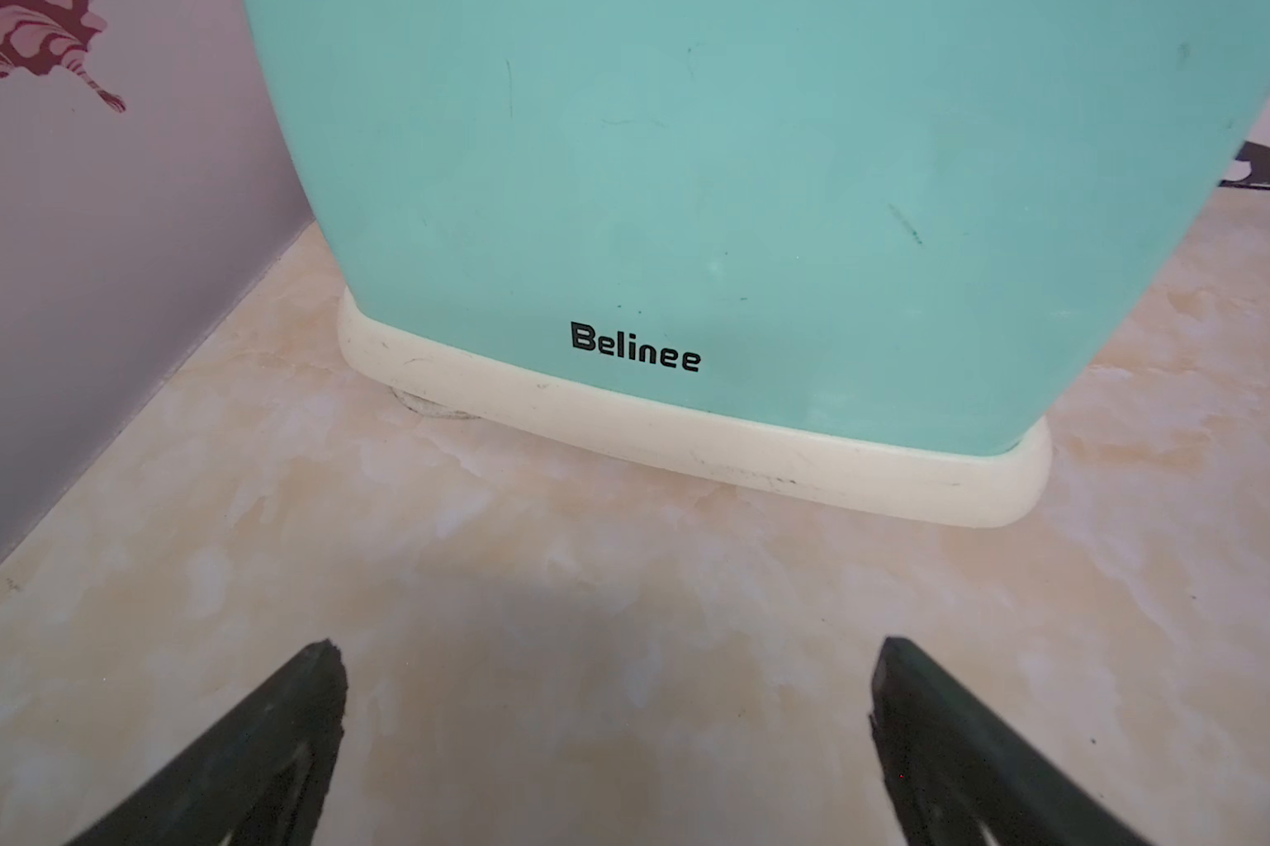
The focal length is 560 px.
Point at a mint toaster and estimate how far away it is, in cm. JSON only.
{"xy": [746, 144], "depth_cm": 11.5}
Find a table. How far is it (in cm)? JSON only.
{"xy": [575, 572], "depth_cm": 18.7}
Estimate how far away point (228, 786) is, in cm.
6.9
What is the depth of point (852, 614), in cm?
17.7
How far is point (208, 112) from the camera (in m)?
0.300
